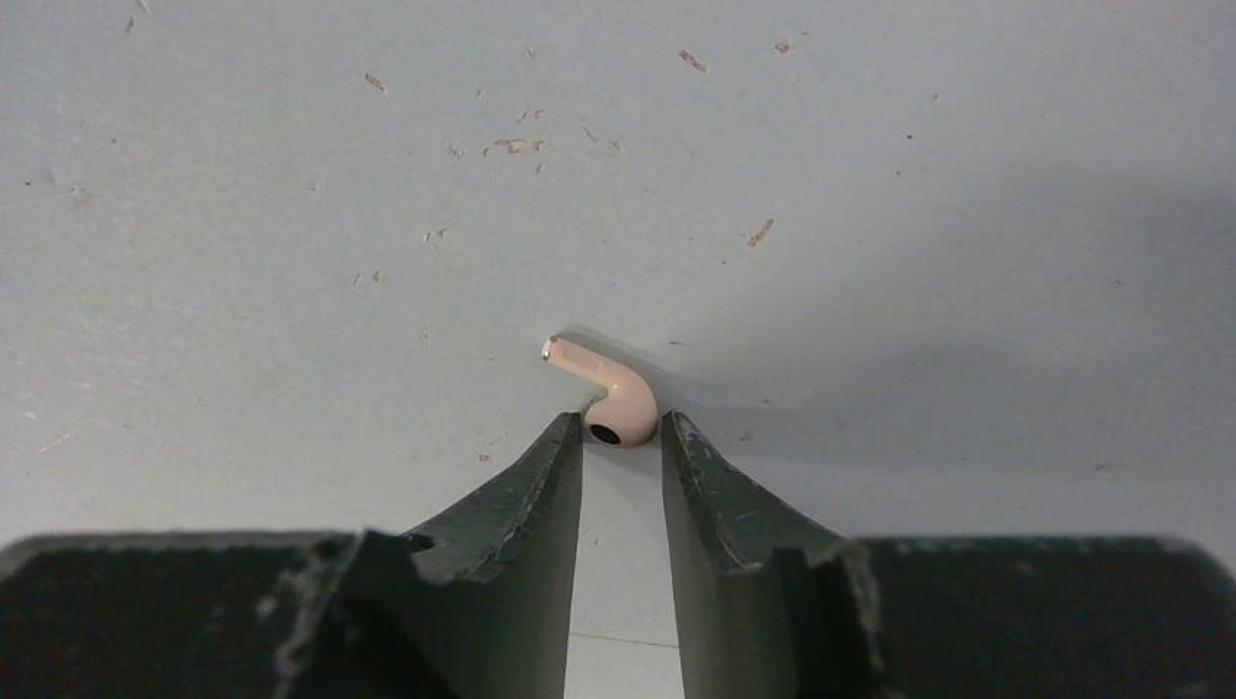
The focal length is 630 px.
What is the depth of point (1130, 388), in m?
0.15
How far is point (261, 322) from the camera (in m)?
0.14
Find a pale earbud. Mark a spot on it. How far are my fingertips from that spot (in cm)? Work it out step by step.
Where the fingertips would meet: at (621, 424), depth ≈ 14.9 cm
Pale earbud: at (620, 418), depth ≈ 14.8 cm
Ahead = object depth − fingertip depth = 14.8 − 14.9 = -0.1 cm
Right of the fingertips ≈ 0.0 cm
Down from the fingertips ≈ -0.2 cm
Straight-line distance = √(ahead² + right² + down²) = √((-0.1)² + 0.0² + (-0.2)²) = 0.2 cm
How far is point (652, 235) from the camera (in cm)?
13.4
